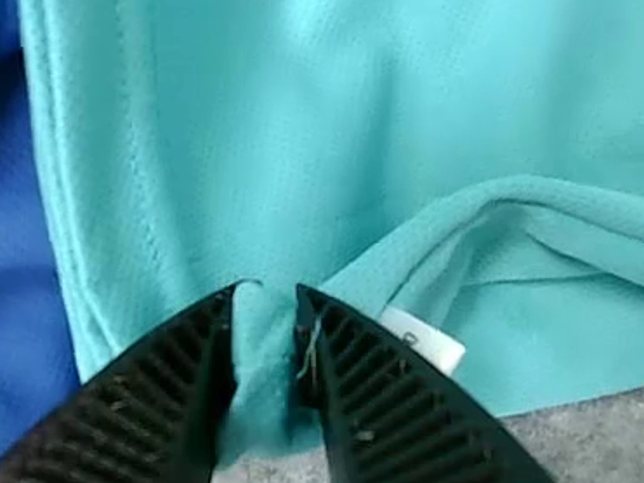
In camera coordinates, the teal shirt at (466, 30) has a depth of one hundred fifty-two millimetres.
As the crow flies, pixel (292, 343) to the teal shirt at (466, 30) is seventy-one millimetres.
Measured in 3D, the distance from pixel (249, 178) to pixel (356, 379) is fifty-six millimetres.
